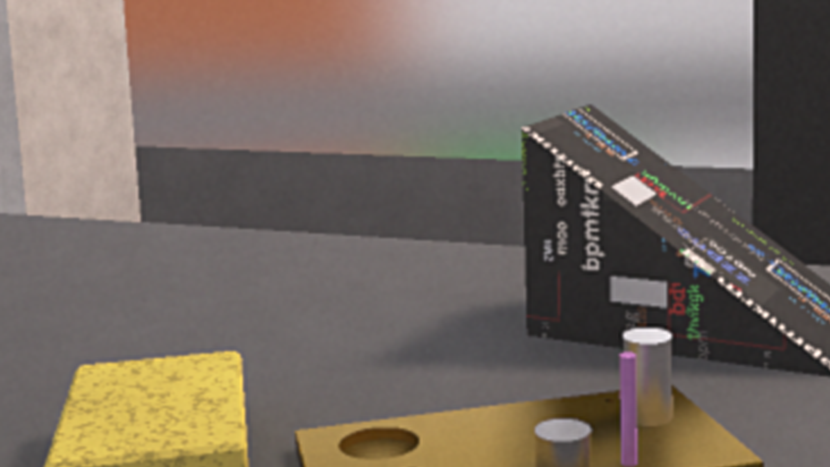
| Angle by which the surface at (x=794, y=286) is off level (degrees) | 34 |
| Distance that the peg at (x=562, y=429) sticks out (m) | 0.014 |
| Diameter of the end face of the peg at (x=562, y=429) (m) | 0.020 |
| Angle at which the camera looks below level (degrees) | 13 |
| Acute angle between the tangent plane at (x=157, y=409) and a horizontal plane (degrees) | 0 |
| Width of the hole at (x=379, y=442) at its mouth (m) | 0.031 |
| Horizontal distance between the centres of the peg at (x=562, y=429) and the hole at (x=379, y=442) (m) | 0.073 |
